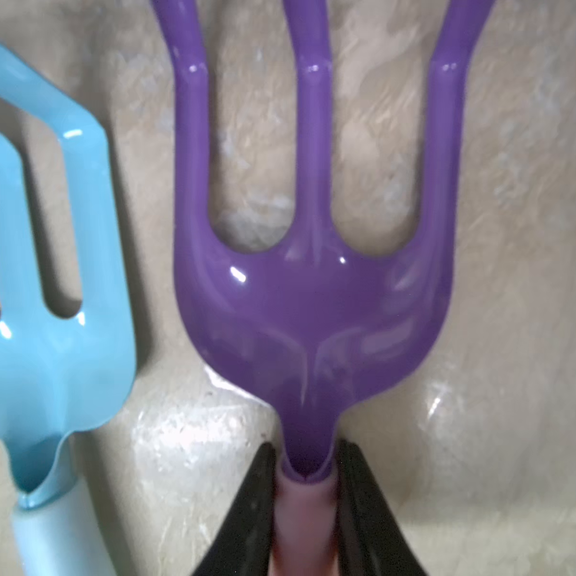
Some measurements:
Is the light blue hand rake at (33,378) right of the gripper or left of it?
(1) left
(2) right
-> (1) left
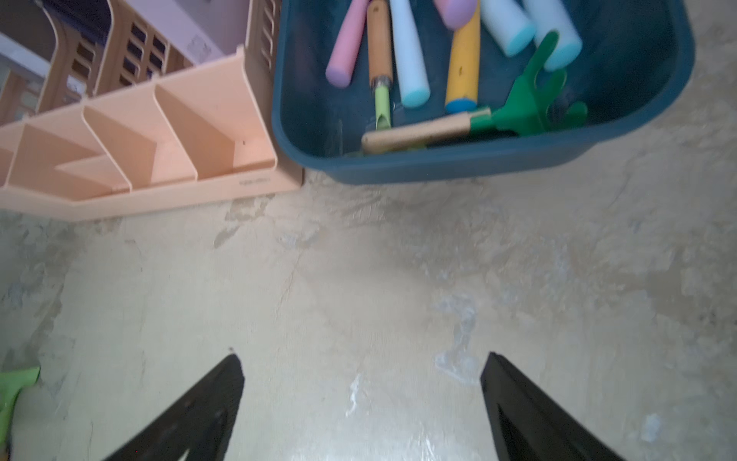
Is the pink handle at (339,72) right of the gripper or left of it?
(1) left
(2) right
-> (1) left
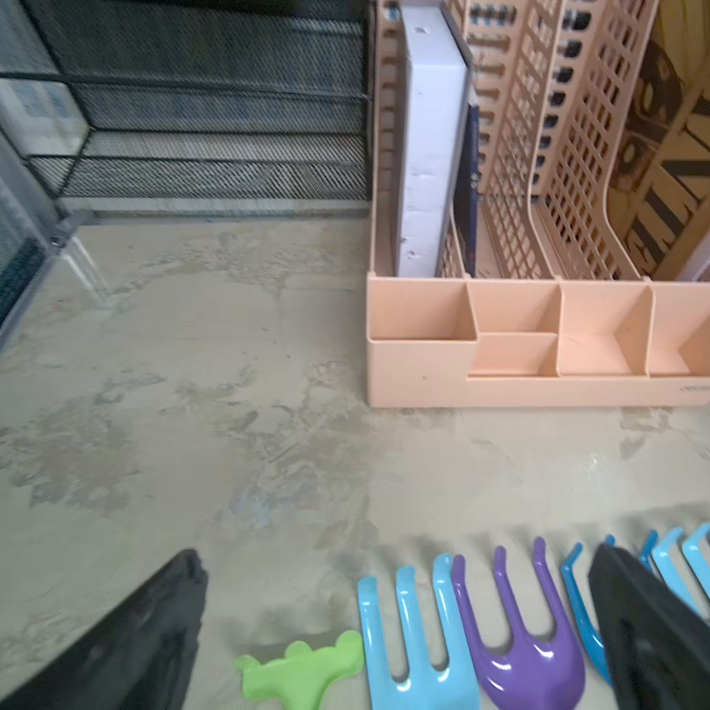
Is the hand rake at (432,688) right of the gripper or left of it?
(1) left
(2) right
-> (2) right
